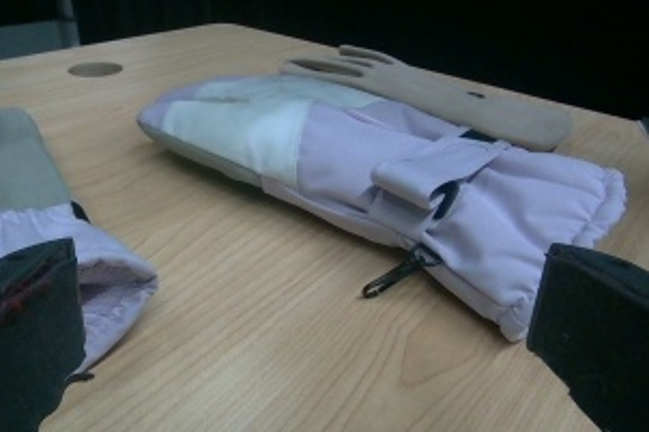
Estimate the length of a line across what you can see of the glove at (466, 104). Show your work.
Real span ≈ 22.1 cm
Edges: (314, 58), (566, 135)
Apparent span = √((566 - 314)² + (135 - 58)²) = 264 px
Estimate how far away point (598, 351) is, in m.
0.074
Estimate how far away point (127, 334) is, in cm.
17.3
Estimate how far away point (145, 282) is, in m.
0.164
